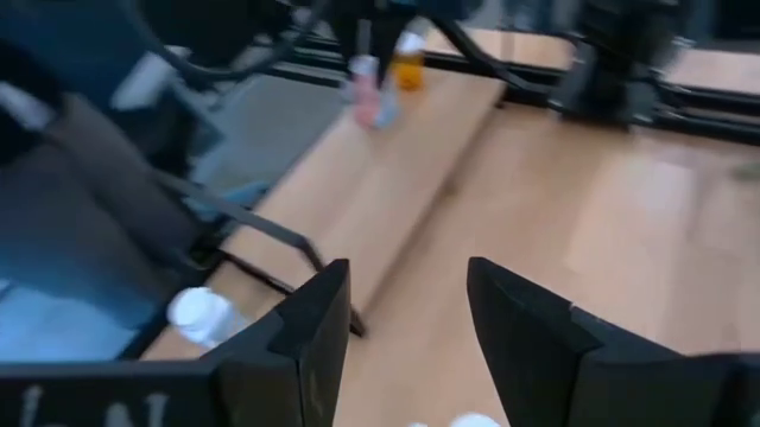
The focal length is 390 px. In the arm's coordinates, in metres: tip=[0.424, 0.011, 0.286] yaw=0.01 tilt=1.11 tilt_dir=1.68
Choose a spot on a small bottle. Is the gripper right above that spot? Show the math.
Small bottle: pixel (204, 316)
Going straight down, the gripper lands: below the image
Gap right in the image ≈ -0.225 m
Gap up in the image ≈ 0.114 m
Image right, in the arm's axes = (cos(yaw), sin(yaw)) = (cos(0.01), sin(0.01)) = (1.000, 0.010)
Image up, in the arm's axes = (-sin(yaw), cos(yaw)) = (-0.010, 1.000)
Move = gap right × image right + gap up × image up = -0.225 × (1.000, 0.010) + 0.114 × (-0.010, 1.000) = (-0.226, 0.112) m
Goal = tip + move = (0.424, 0.011) + (-0.226, 0.112) = (0.198, 0.123) m
Distance to move = √((-0.226)² + 0.112²) = 0.252 m
Lined up (within 0.02 m)? 0.252 ≥ 0.02, so no
